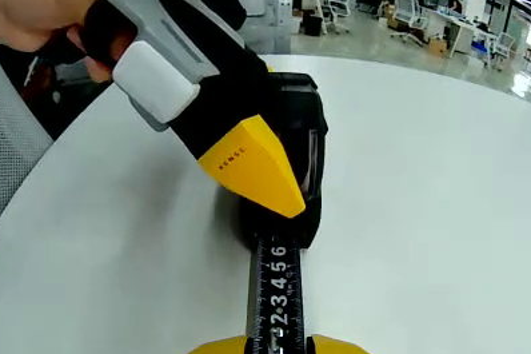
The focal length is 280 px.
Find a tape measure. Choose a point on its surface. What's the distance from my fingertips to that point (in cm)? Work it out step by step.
Where the fingertips would meet: at (290, 325), depth ~ 12.5 cm
Tape measure: at (276, 322), depth ~ 11.1 cm
Ahead = object depth - fingertip depth = 11.1 - 12.5 = -1.4 cm
Right of the fingertips ~ -0.6 cm
Down from the fingertips ~ -0.8 cm
Total distance = sqrt(ahead**2 + right**2 + down**2) = sqrt((-1.4)**2 + (-0.6)**2 + (-0.8)**2) = 1.7 cm
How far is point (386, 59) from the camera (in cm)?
254.2
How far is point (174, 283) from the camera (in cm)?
13.9
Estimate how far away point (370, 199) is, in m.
0.189
